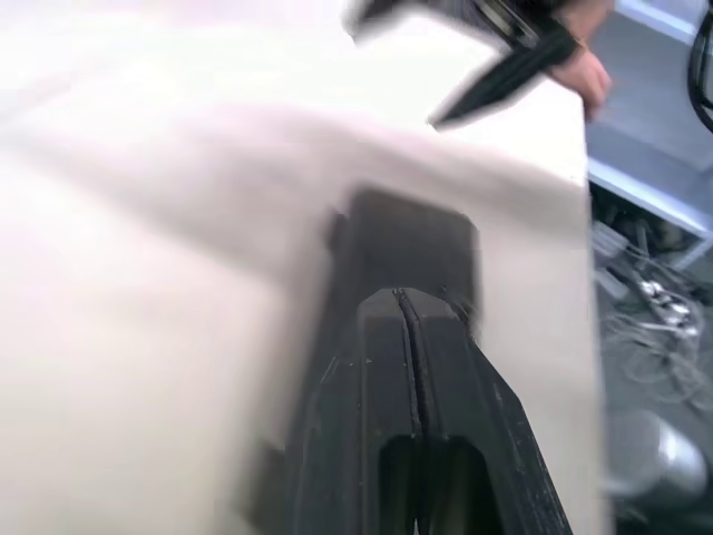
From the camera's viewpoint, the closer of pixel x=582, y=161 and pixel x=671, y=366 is pixel x=582, y=161.
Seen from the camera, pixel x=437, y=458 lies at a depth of 0.058m.
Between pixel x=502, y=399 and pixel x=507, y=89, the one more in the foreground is pixel x=502, y=399.
